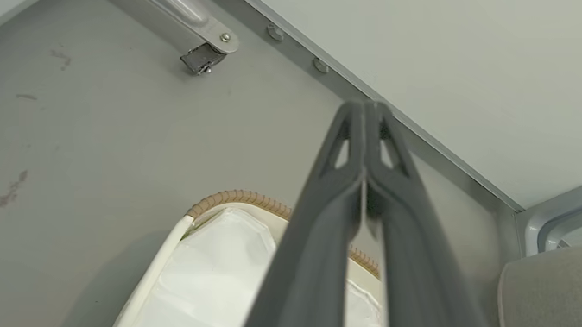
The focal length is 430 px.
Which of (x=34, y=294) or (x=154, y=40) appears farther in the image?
(x=154, y=40)

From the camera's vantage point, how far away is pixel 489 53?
636 millimetres

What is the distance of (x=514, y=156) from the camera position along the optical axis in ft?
2.600

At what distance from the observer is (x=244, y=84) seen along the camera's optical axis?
2.298ft

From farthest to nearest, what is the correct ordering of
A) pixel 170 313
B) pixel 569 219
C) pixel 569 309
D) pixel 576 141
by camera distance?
pixel 569 219
pixel 576 141
pixel 569 309
pixel 170 313

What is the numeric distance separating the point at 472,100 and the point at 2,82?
0.687m

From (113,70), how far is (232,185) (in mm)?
223

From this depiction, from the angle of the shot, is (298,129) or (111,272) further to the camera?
(298,129)

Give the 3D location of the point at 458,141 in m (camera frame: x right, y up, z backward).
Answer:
(0.332, 0.042, -0.802)

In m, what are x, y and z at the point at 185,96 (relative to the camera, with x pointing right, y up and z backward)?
(-0.152, 0.100, -0.632)

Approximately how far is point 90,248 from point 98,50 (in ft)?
0.860

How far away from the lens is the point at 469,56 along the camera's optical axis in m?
0.651

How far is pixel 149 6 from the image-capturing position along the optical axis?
2.152 feet

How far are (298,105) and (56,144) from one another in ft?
1.225

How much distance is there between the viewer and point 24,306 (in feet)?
1.462

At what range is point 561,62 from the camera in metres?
0.610

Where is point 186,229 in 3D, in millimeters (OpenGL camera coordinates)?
(-87, -54, -386)

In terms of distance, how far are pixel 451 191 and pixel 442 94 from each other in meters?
0.272

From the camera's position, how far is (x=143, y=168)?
1.832 ft

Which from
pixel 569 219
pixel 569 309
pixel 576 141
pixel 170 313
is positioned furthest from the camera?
pixel 569 219

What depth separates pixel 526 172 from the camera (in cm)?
81.6

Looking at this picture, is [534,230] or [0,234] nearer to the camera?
[0,234]

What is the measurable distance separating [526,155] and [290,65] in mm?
494
